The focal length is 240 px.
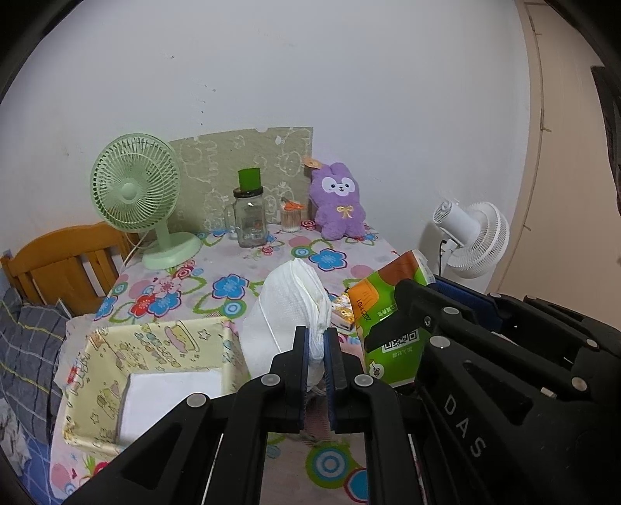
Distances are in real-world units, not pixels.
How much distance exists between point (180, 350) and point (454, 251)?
83.3 cm

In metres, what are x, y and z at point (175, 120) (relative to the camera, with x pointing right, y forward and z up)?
(-0.368, 0.465, 0.403)

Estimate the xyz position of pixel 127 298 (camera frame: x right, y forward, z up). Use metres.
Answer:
(-0.400, 0.401, -0.058)

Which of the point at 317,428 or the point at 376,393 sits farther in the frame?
the point at 317,428

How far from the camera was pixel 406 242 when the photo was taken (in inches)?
34.15

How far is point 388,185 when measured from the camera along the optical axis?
72.4 centimetres

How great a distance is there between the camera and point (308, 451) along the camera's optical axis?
0.205 meters

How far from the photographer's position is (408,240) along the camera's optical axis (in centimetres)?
86.6

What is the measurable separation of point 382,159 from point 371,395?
746 millimetres

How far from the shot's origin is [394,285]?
0.454 ft

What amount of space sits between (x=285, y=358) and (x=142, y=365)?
0.275 meters

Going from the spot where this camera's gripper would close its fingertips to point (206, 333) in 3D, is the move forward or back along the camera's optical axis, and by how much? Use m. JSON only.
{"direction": "forward", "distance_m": 0.112}

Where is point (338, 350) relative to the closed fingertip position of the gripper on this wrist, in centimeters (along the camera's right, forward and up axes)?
(1.1, -3.0, 0.0)

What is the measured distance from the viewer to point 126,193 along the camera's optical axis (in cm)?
33.6

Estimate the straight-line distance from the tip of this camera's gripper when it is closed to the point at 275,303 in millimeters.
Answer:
30

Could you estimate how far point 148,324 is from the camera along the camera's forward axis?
0.223 meters

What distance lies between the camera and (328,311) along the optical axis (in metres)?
0.128

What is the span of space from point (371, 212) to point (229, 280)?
0.519 metres

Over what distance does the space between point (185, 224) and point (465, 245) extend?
906mm

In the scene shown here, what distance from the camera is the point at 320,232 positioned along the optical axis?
645mm

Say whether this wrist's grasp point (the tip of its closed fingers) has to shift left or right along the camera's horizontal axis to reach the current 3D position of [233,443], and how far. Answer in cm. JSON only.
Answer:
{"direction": "left", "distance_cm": 2.1}

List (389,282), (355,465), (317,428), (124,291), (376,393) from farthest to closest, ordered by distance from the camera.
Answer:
(124,291), (317,428), (355,465), (389,282), (376,393)

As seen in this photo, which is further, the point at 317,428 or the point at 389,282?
the point at 317,428

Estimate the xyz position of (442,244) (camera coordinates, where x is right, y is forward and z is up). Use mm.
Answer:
(439, 721, 90)

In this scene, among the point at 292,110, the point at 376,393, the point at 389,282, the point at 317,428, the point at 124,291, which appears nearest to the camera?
the point at 376,393

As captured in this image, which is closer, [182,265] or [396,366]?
[396,366]

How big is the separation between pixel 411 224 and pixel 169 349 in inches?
33.24
